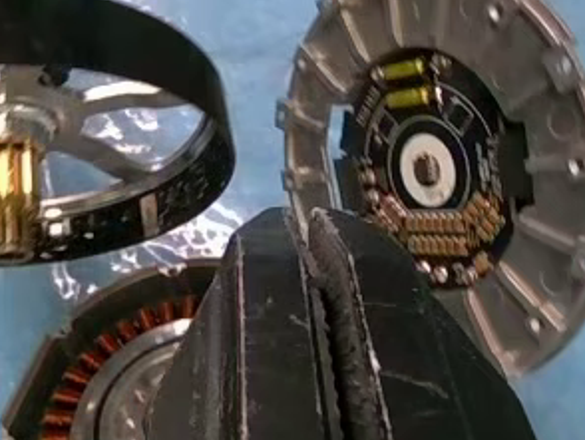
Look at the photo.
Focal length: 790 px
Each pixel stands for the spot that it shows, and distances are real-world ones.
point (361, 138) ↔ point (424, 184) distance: 22 mm.
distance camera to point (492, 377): 70 mm.
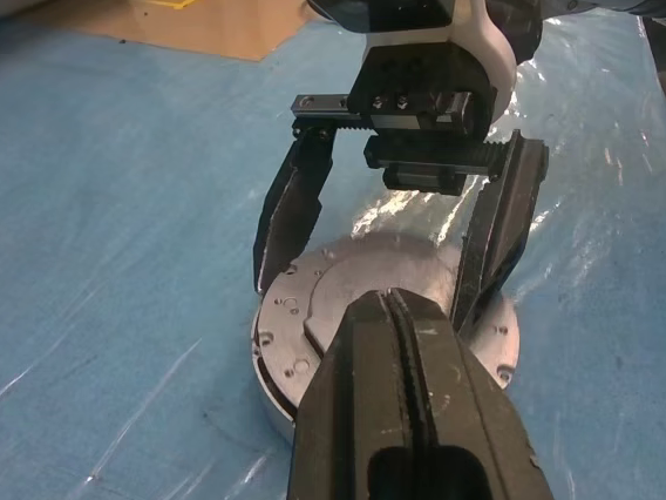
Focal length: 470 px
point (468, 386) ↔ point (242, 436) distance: 134 mm.
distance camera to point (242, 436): 178 mm.
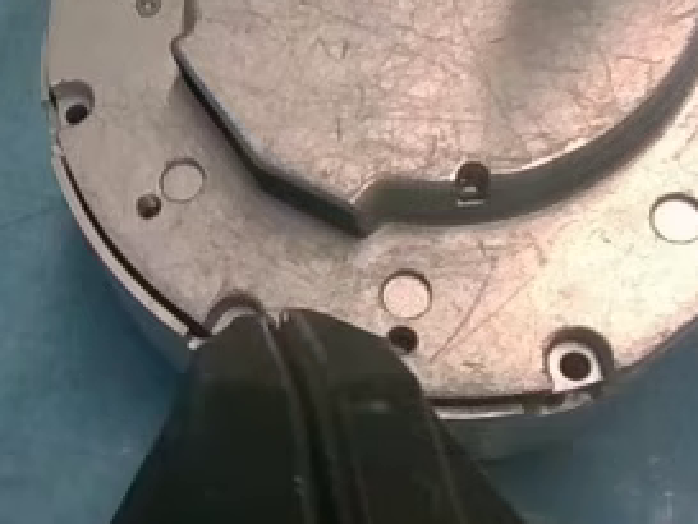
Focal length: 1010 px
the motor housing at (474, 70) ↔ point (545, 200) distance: 15 mm.
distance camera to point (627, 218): 108 mm.
